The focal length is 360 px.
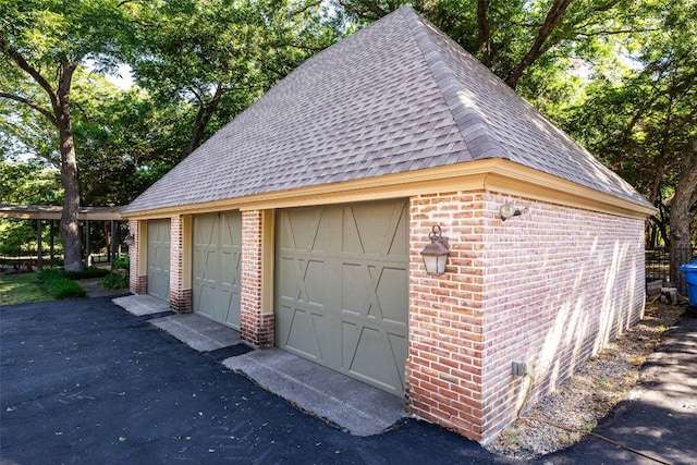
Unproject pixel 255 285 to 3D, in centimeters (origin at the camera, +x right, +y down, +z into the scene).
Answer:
(-165, 94, 634)

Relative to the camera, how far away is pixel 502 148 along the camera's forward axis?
3.34m

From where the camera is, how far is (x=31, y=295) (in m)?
11.6

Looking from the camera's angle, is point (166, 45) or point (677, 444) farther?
point (166, 45)

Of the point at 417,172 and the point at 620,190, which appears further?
the point at 620,190

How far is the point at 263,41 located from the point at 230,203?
39.8ft

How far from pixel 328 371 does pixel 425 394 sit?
1.88 m

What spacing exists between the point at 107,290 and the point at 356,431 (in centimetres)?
1256

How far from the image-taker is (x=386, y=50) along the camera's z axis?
698cm

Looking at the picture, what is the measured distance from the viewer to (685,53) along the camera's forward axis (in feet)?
36.5

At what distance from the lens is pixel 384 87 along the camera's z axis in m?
5.73

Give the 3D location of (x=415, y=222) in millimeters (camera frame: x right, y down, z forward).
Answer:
(732, -107, 3918)

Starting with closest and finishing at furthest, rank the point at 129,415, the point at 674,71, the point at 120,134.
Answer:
the point at 129,415 < the point at 674,71 < the point at 120,134

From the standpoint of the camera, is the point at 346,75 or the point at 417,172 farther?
the point at 346,75

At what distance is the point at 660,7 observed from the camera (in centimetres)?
1032

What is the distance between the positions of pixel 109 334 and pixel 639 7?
54.9 feet

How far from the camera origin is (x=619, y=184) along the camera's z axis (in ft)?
25.9

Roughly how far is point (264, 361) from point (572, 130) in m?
15.0

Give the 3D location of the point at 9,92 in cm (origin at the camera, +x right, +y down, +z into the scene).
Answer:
(-1651, -684, 1744)

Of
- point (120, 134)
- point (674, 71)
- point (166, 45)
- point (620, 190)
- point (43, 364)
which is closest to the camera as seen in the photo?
point (43, 364)

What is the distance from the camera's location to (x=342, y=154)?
16.3ft

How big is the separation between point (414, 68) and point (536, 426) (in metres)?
5.04

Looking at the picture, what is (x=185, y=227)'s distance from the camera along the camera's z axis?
903 cm
